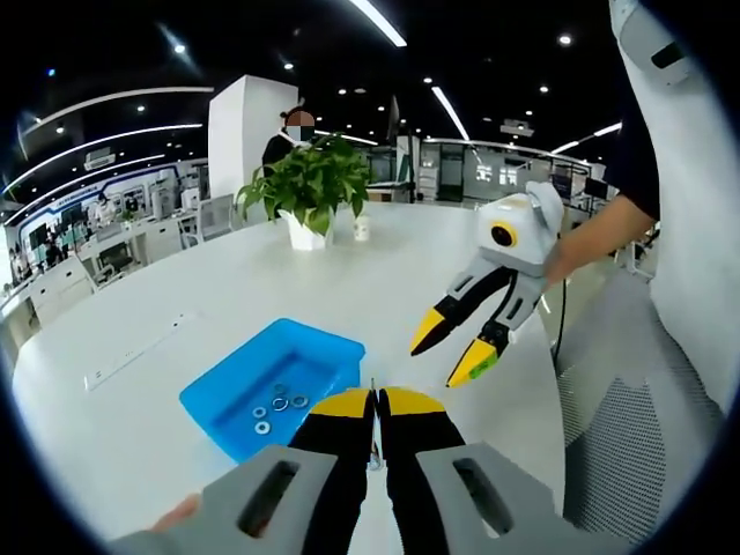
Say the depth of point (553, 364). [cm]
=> About 26.2 cm.
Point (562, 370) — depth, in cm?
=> Point (562, 370) sits about 25.3 cm away.
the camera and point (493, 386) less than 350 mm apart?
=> Yep
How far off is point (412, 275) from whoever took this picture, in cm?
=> About 54.4 cm.
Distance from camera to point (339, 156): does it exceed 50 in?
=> Nope
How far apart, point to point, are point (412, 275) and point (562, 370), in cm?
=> Roughly 37.0 cm.
